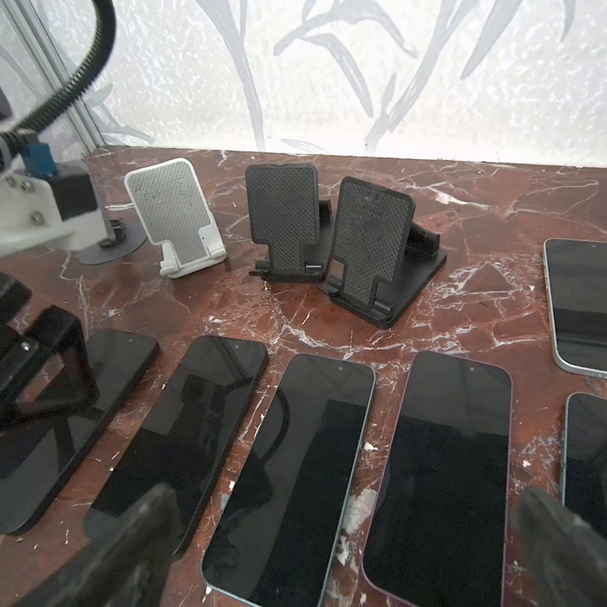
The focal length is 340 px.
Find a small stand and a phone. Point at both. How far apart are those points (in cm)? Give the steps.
Small stand: at (390, 254), depth ~ 26.9 cm
Phone: at (602, 327), depth ~ 26.9 cm
Offset in the image plane ~ 17.6 cm
Depth offset = 26.9 - 26.9 = 0.0 cm
Distance = sqrt(offset in the image plane**2 + depth offset**2) = sqrt(17.6**2 + 0.0**2) = 17.6 cm
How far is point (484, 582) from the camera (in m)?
0.175
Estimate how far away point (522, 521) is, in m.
0.093
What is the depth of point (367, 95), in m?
0.517
